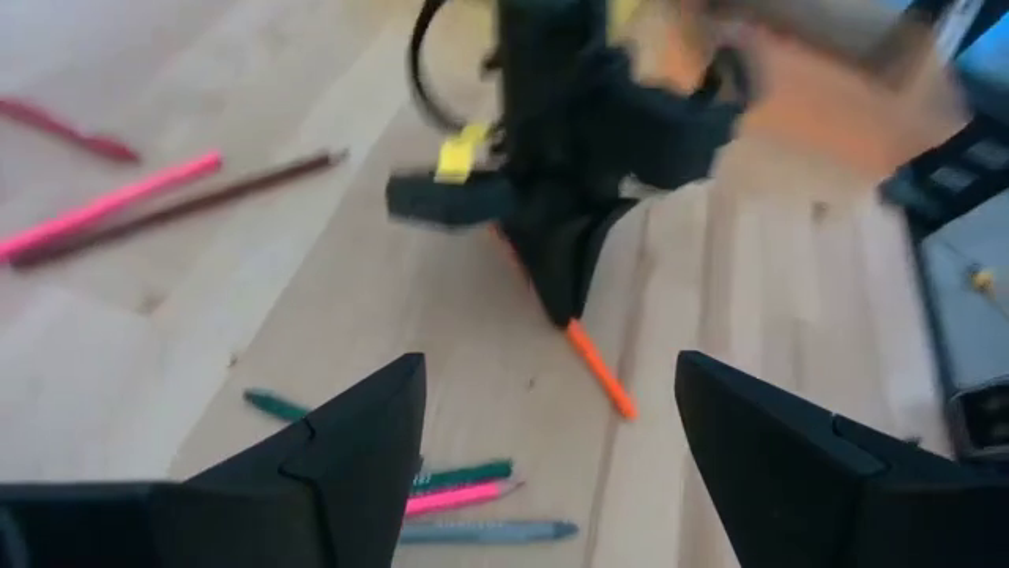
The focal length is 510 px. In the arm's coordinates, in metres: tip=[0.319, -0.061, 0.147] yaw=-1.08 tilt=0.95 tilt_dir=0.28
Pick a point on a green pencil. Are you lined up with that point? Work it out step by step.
Green pencil: at (495, 470)
Going straight down, the gripper lands at: (436, 501)
Offset right in the picture ≈ 0.028 m
Offset up in the picture ≈ 0.016 m
Picture right, in the arm's axes = (cos(yaw), sin(yaw)) = (cos(-1.08), sin(-1.08)) = (0.471, -0.882)
Picture up, in the arm's axes = (-sin(yaw), cos(yaw)) = (0.882, 0.471)
Move = offset right * picture right + offset up * picture up = 0.028 * (0.471, -0.882) + 0.016 * (0.882, 0.471) = (0.027, -0.017) m
Target = tip + move = (0.319, -0.061) + (0.027, -0.017) = (0.346, -0.078) m
Length of the move = sqrt(0.027^2 + (-0.017)^2) = 0.032 m
Lined up (within 0.02 m)? 0.032 >= 0.02, so no
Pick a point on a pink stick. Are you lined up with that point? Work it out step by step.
Pink stick: at (71, 221)
Going straight down, the gripper lands at: (436, 501)
Offset right in the picture ≈ -0.192 m
Offset up in the picture ≈ 0.120 m
Picture right, in the arm's axes = (cos(yaw), sin(yaw)) = (cos(-1.08), sin(-1.08)) = (0.471, -0.882)
Picture up, in the arm's axes = (-sin(yaw), cos(yaw)) = (0.882, 0.471)
Move = offset right * picture right + offset up * picture up = -0.192 * (0.471, -0.882) + 0.120 * (0.882, 0.471) = (0.015, 0.226) m
Target = tip + move = (0.319, -0.061) + (0.015, 0.226) = (0.334, 0.165) m
Length of the move = sqrt(0.015^2 + 0.226^2) = 0.226 m
Lined up (within 0.02 m)? 0.226 >= 0.02, so no
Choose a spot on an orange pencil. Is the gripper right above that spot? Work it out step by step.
Orange pencil: at (587, 349)
Going straight down, the gripper lands at: (436, 501)
Offset right in the picture ≈ 0.080 m
Offset up in the picture ≈ 0.086 m
Picture right, in the arm's axes = (cos(yaw), sin(yaw)) = (cos(-1.08), sin(-1.08)) = (0.471, -0.882)
Picture up, in the arm's axes = (-sin(yaw), cos(yaw)) = (0.882, 0.471)
Move = offset right * picture right + offset up * picture up = 0.080 * (0.471, -0.882) + 0.086 * (0.882, 0.471) = (0.114, -0.030) m
Target = tip + move = (0.319, -0.061) + (0.114, -0.030) = (0.433, -0.091) m
Length of the move = sqrt(0.114^2 + (-0.030)^2) = 0.118 m
Lined up (within 0.02 m)? 0.118 >= 0.02, so no
